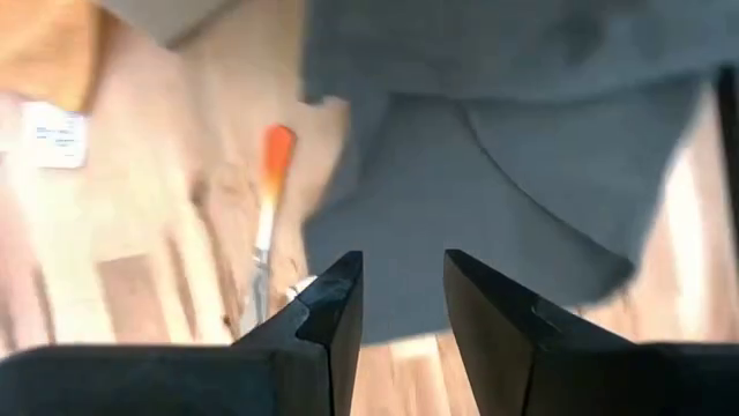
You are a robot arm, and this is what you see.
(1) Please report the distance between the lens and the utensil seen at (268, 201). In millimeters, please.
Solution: It's 304 millimeters away.
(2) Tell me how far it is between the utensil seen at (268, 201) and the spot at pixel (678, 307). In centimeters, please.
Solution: Estimated: 36.8 centimeters.
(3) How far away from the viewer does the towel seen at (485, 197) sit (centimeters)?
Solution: Approximately 31.0 centimeters.
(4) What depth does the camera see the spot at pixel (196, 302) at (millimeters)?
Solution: Looks like 309 millimeters.
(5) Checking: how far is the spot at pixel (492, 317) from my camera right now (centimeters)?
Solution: 7.3 centimeters from the camera.
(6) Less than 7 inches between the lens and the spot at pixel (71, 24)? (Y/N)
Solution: N.
